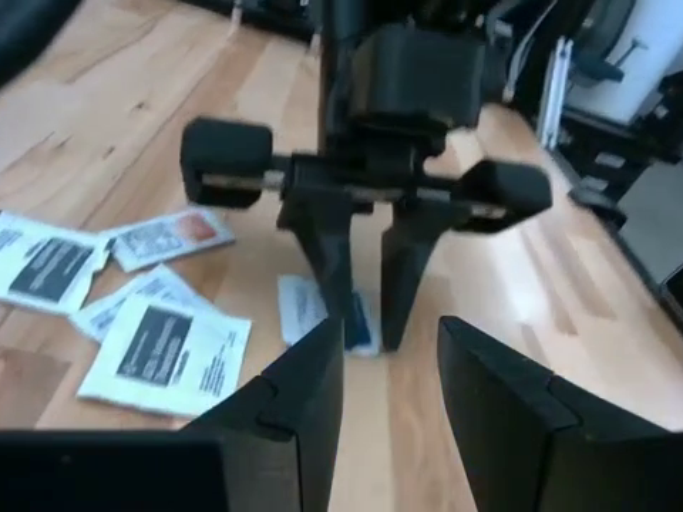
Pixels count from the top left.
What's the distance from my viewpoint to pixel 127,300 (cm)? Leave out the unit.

20.6

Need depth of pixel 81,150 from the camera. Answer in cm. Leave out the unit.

28.8

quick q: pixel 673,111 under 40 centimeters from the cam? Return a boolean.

false

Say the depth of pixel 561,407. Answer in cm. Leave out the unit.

6.3

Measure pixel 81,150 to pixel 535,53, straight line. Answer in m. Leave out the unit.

0.579

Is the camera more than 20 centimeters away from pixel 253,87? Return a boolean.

true

